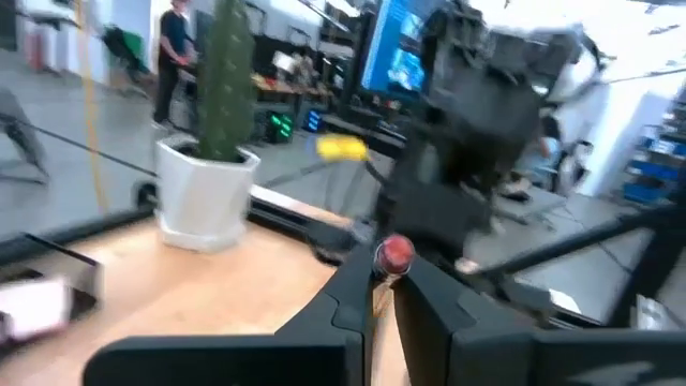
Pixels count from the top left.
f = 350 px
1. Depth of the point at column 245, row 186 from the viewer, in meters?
0.514 meters
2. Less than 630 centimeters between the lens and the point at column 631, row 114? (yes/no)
yes
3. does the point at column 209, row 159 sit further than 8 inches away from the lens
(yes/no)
yes
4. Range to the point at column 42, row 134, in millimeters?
3243 millimeters
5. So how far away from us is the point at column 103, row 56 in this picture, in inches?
207.9 inches
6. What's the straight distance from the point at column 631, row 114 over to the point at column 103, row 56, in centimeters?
759.9 centimeters
